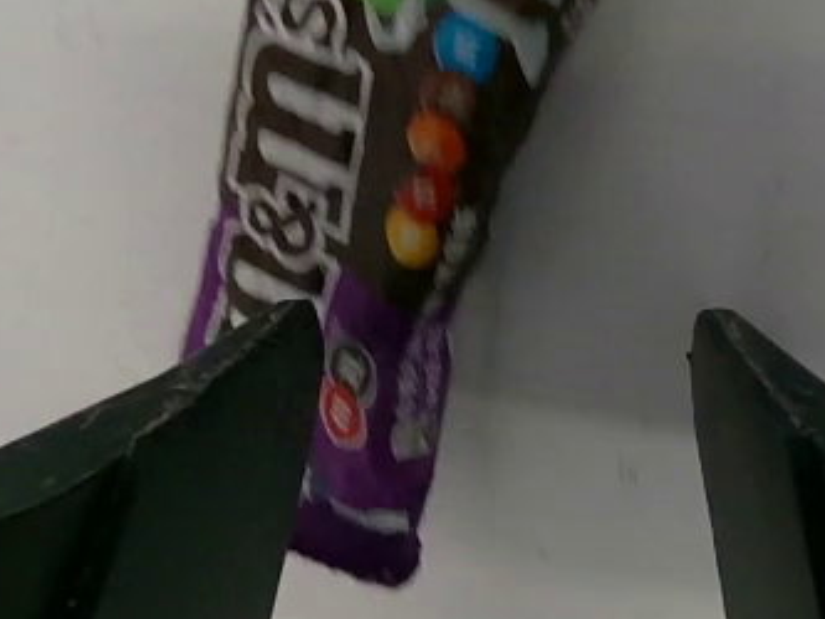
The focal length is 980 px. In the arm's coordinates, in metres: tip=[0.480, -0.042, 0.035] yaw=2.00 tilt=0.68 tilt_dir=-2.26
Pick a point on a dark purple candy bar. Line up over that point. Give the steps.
Dark purple candy bar: pixel (382, 174)
Where the gripper would land: (526, 304)
Offset right in the image ≈ -0.014 m
Offset up in the image ≈ 0.025 m
Image right, in the arm's axes = (cos(yaw), sin(yaw)) = (cos(2.00), sin(2.00)) = (-0.416, 0.909)
Image up, in the arm's axes = (-sin(yaw), cos(yaw)) = (-0.909, -0.416)
Move = offset right × image right + offset up × image up = -0.014 × (-0.416, 0.909) + 0.025 × (-0.909, -0.416) = (-0.017, -0.023) m
Target = tip + move = (0.480, -0.042) + (-0.017, -0.023) = (0.463, -0.065) m
Length of the move = √((-0.017)² + (-0.023)²) = 0.029 m
Already lined up (within 0.02 m)? 0.029 ≥ 0.02, so no
